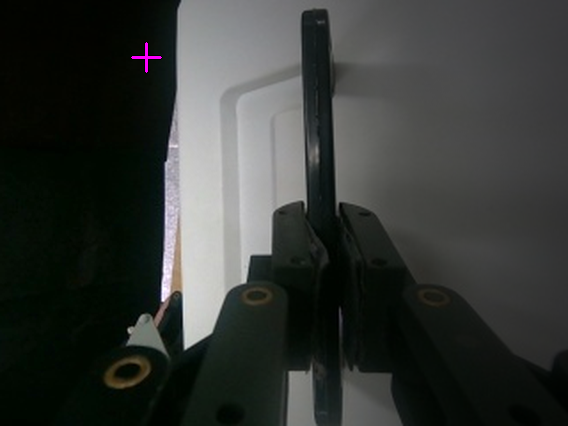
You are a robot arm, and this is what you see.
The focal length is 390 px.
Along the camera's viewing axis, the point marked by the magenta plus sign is 40.5 in out.
